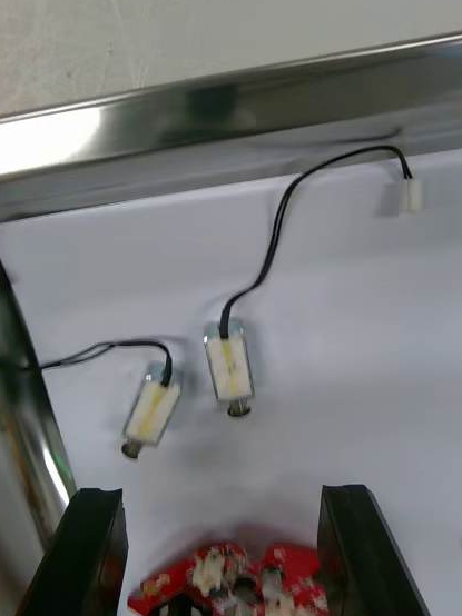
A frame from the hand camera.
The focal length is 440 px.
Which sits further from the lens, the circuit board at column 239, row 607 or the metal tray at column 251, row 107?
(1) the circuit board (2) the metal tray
(1) the circuit board
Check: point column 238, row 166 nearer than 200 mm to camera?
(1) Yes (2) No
(1) Yes
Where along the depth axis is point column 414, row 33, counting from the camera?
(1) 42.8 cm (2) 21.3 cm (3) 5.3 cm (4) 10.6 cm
(4) 10.6 cm
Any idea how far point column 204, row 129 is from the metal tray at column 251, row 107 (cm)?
1.0 cm
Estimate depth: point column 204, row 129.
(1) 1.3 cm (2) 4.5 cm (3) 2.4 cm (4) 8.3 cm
(4) 8.3 cm
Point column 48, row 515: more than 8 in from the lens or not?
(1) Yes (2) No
(2) No
